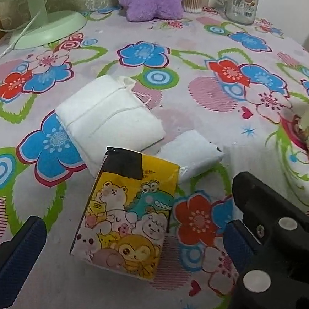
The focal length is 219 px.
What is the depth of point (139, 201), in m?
0.123
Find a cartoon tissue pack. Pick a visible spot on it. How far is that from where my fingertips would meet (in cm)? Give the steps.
Where the fingertips would meet: at (133, 213), depth ≈ 13.1 cm
Cartoon tissue pack: at (131, 218), depth ≈ 12.0 cm
Ahead = object depth − fingertip depth = 12.0 − 13.1 = -1.1 cm
Right of the fingertips ≈ -0.1 cm
Down from the fingertips ≈ 0.0 cm
Straight-line distance = √(ahead² + right² + down²) = √((-1.1)² + (-0.1)² + 0.0²) = 1.1 cm
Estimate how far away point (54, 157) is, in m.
0.186
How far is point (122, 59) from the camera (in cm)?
28.0
